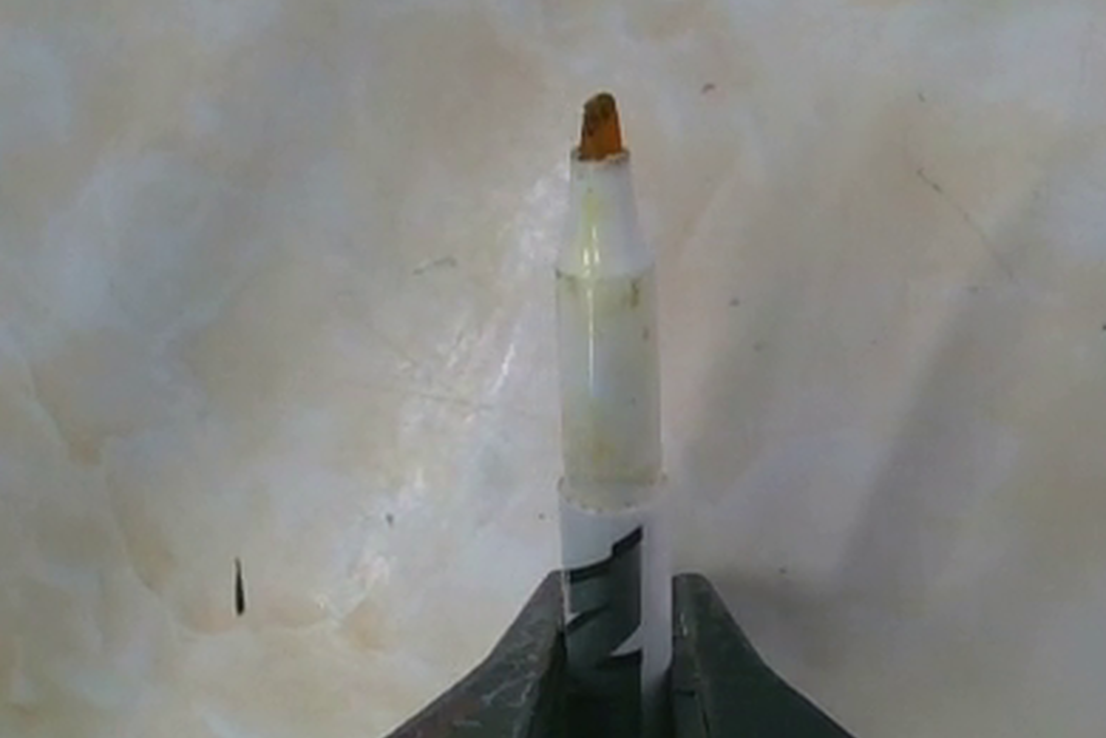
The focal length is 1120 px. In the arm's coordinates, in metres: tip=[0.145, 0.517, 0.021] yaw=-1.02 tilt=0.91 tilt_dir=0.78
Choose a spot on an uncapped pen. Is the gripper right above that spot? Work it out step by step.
Uncapped pen: pixel (608, 370)
Where the gripper would land: (643, 597)
Error right in the image ≈ 0.011 m (as if seen from straight overhead; perspective puts the point's pixel left of the landing spot)
Error up in the image ≈ 0.027 m
Image right, in the arm's axes = (cos(yaw), sin(yaw)) = (cos(-1.02), sin(-1.02)) = (0.523, -0.852)
Image up, in the arm's axes = (-sin(yaw), cos(yaw)) = (0.852, 0.523)
Move = error right · image right + error up · image up = 0.011 · (0.523, -0.852) + 0.027 · (0.852, 0.523) = (0.029, 0.005) m
Goal = tip + move = (0.145, 0.517) + (0.029, 0.005) = (0.174, 0.522) m
Distance to move = √(0.029² + 0.005²) = 0.029 m
Lined up (within 0.02 m)? 0.029 ≥ 0.02, so no
